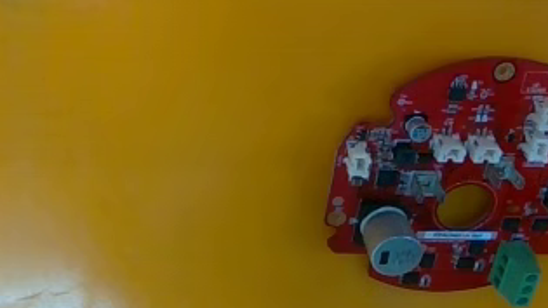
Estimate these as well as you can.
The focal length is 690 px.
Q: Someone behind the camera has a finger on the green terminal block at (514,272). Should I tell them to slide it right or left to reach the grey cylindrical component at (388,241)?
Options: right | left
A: left
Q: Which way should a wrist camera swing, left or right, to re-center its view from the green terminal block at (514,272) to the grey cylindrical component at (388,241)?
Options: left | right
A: left
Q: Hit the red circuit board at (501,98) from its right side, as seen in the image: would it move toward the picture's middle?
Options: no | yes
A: yes
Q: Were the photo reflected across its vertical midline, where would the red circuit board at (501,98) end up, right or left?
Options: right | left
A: left
